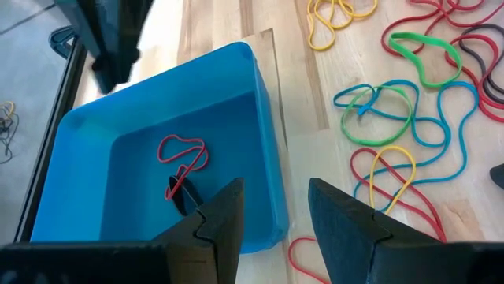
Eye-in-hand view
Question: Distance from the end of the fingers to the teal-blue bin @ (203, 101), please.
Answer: 221 mm

